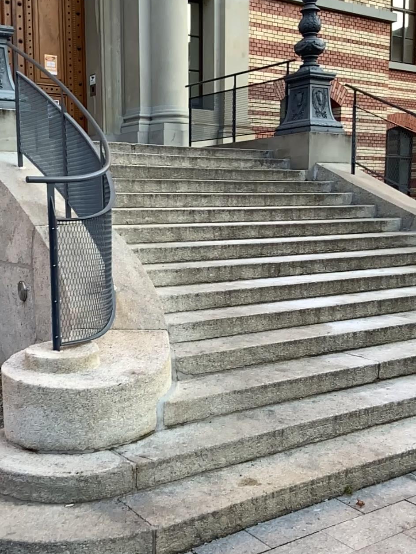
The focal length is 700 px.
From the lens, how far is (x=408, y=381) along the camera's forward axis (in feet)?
15.3

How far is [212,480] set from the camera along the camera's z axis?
11.1ft

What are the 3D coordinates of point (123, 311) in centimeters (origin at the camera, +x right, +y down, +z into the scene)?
(-53, 22, 435)

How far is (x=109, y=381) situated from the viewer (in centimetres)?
347

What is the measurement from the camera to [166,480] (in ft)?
10.9

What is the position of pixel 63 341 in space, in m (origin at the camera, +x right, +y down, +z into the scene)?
(-0.80, 0.36, 3.86)

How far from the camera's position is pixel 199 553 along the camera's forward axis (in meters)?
3.03

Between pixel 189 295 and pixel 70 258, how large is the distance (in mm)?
1394

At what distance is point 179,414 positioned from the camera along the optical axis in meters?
3.80

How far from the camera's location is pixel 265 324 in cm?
491

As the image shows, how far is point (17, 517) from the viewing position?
2.97 metres

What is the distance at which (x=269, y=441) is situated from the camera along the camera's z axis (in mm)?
3781

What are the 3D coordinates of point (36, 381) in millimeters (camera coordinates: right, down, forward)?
(-826, 504, 3339)

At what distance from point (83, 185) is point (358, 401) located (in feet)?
6.87
